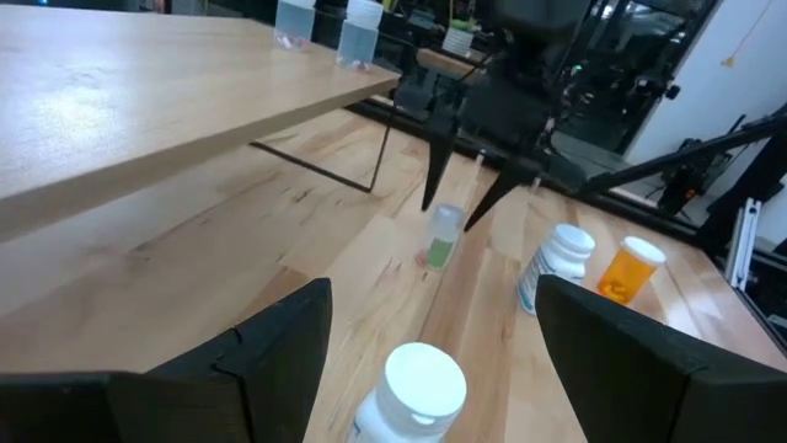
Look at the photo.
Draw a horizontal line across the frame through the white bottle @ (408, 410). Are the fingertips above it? yes
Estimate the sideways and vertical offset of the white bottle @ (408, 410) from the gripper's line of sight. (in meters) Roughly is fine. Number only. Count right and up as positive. [-0.01, -0.07]
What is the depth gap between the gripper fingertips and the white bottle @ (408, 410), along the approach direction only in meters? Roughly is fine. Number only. 0.03
